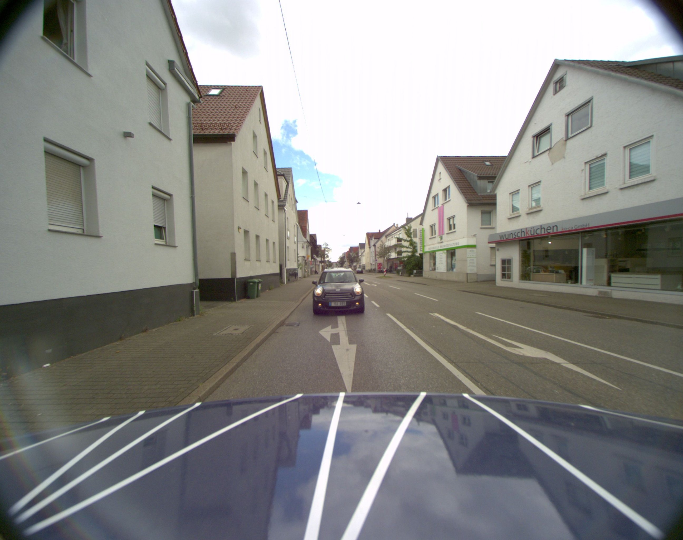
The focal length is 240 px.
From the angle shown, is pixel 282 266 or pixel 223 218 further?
pixel 282 266

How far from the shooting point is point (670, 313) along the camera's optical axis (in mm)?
7089

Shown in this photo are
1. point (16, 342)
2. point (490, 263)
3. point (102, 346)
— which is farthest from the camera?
point (490, 263)

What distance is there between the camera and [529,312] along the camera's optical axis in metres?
8.36

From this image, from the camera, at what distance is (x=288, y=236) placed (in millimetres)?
24548

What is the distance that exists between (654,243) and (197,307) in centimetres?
2120

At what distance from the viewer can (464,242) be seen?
67.3 feet

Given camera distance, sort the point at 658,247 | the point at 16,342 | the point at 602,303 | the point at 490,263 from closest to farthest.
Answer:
the point at 16,342
the point at 602,303
the point at 658,247
the point at 490,263

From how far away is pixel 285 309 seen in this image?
31.6 ft

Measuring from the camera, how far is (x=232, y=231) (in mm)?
10510

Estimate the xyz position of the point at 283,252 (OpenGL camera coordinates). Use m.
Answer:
(-5.49, 1.83, -22.09)

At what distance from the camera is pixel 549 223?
1197 centimetres

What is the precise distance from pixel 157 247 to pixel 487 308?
10.9 metres

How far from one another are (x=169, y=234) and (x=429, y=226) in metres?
26.4

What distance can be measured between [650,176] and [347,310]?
11.9 meters

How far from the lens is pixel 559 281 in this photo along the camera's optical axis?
12813mm

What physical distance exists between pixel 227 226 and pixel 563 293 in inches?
625

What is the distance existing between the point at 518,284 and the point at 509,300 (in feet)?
15.2

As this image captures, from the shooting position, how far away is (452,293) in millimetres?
13764

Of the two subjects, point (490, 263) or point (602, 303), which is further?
point (490, 263)

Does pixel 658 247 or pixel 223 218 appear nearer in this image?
pixel 223 218

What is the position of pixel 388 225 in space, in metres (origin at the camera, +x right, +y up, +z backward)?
(12.68, 12.88, -66.09)

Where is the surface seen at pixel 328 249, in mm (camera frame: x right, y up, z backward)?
(-2312, 3821, -39903)
